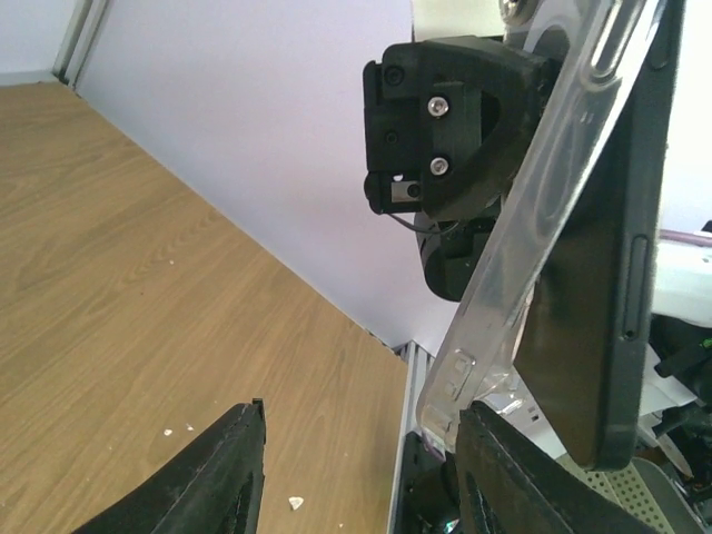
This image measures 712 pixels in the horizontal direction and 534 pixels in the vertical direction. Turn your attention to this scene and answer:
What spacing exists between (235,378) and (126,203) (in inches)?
10.83

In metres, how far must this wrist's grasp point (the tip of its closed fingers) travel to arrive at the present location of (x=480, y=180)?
0.09

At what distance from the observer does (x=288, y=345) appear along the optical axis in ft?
1.95

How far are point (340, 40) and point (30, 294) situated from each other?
481 mm

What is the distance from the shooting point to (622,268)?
77 millimetres

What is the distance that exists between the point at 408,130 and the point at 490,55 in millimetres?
61

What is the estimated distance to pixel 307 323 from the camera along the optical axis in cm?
65.3

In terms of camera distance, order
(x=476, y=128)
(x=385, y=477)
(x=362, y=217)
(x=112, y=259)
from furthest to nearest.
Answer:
(x=362, y=217)
(x=385, y=477)
(x=112, y=259)
(x=476, y=128)

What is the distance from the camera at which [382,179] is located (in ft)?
0.63

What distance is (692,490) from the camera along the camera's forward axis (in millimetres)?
2780

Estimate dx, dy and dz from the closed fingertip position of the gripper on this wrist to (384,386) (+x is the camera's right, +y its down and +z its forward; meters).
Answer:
(0.046, 0.144, 0.580)

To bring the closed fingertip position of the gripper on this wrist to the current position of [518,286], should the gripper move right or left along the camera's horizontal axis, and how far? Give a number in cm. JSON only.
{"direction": "right", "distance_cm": 3.4}

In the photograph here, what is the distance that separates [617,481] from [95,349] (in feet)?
3.14

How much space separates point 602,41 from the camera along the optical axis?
0.07m

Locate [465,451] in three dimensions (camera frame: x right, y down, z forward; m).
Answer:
(0.023, 0.038, 0.091)

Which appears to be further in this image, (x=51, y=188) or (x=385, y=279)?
(x=385, y=279)

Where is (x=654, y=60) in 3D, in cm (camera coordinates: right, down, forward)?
(4.7, -3.3, 6.8)

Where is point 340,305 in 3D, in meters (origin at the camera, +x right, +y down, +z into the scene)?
(-0.023, 0.059, 0.761)

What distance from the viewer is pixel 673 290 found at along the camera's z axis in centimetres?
31.4

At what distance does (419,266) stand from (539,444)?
35.8 centimetres

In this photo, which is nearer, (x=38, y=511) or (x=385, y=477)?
(x=38, y=511)

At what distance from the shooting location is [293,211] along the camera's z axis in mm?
726

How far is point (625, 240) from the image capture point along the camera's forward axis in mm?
75

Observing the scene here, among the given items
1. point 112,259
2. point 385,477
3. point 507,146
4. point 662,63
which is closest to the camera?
point 662,63

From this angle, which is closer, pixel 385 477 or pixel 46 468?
pixel 46 468

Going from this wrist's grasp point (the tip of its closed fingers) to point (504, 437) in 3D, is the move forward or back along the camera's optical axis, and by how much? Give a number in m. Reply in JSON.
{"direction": "back", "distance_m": 0.022}

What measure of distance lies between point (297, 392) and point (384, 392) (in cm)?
16.9
